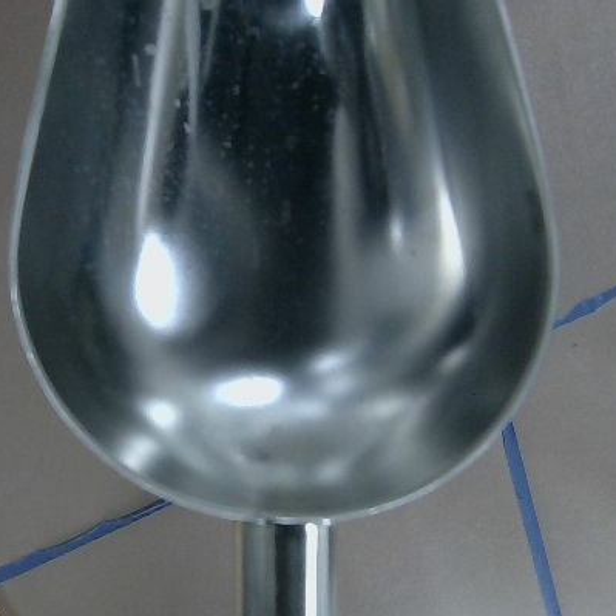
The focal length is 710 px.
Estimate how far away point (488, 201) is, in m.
0.153
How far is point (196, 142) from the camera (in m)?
0.147
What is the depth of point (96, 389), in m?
0.146
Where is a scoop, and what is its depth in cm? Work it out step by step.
Location: (283, 261)
Edges: (36, 370), (531, 370)
Size in the image = 531 − 36 = 495 px
Actual size ≈ 10.3 cm
Distance = focal length × actual size ÷ size in the image = 710 × 10.3 ÷ 495 = 14.8 cm
